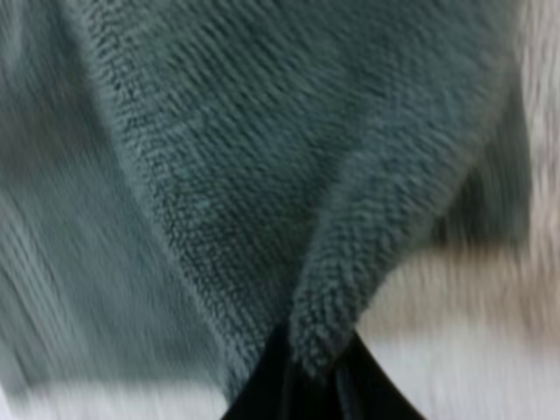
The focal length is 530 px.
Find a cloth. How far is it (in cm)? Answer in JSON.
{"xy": [267, 143], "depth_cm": 13.1}
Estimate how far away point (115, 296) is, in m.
0.166
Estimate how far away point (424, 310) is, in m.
0.144
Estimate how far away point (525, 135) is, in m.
0.126
